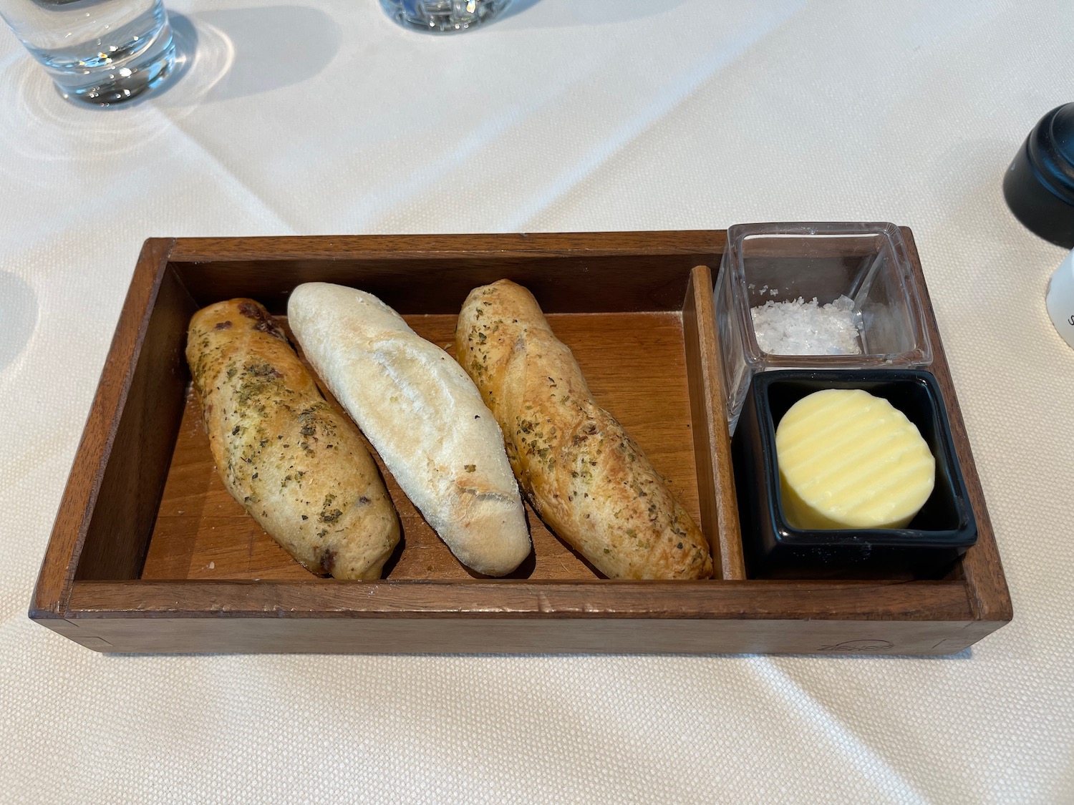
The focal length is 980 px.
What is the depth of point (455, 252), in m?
0.364
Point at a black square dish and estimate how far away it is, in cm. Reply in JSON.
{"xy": [848, 543], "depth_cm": 28.7}
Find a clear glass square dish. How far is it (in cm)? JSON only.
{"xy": [823, 281], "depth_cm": 37.3}
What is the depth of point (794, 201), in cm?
45.8
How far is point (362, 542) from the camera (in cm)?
31.8
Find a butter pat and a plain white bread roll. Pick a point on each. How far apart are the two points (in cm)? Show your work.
Butter pat: at (850, 463), depth ≈ 30.5 cm
Plain white bread roll: at (418, 420), depth ≈ 32.9 cm
Gap across the image ≈ 13.8 cm
Depth gap = 32.9 - 30.5 = 2.4 cm
Distance = √(gap across the image² + depth gap²) = √(13.8² + 2.4²) = 14.0 cm
